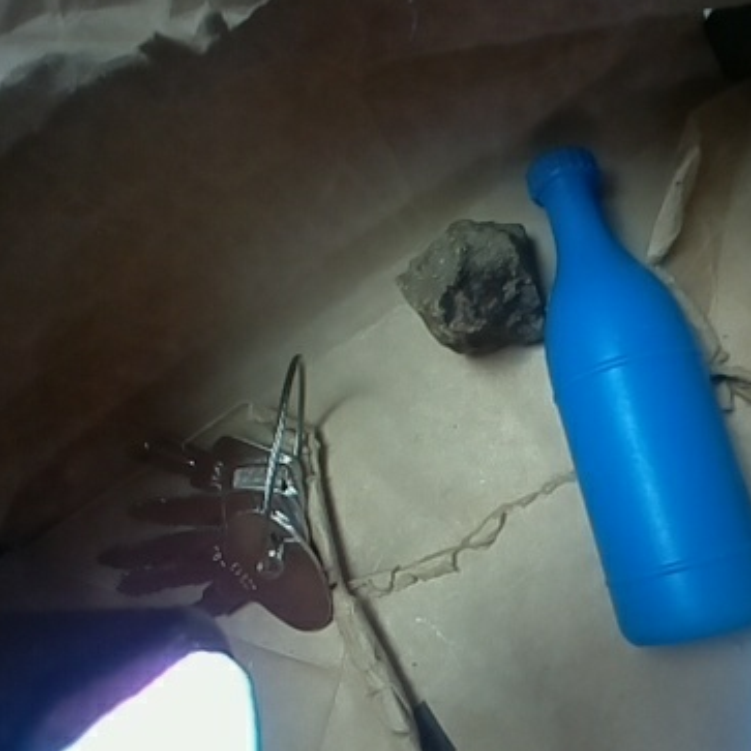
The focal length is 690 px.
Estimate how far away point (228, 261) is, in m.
0.166
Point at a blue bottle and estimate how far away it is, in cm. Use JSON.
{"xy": [646, 427], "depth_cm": 13.3}
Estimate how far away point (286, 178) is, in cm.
15.9
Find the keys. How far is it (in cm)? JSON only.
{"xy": [245, 528], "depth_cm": 17.1}
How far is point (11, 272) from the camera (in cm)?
13.2
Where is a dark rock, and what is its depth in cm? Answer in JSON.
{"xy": [472, 284], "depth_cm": 14.4}
